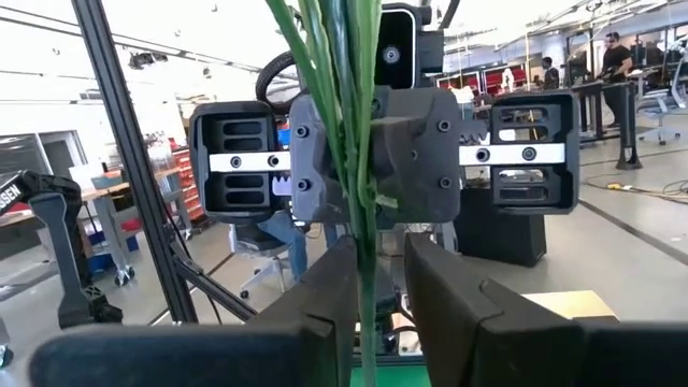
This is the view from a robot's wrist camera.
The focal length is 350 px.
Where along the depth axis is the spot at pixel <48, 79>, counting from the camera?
414 centimetres
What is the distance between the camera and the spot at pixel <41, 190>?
73 centimetres
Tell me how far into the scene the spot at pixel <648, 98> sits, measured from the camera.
448 centimetres
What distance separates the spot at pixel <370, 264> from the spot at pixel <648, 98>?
603 centimetres
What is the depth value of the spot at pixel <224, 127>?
18 centimetres
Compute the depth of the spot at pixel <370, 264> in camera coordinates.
11 centimetres
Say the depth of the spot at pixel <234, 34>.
478 centimetres
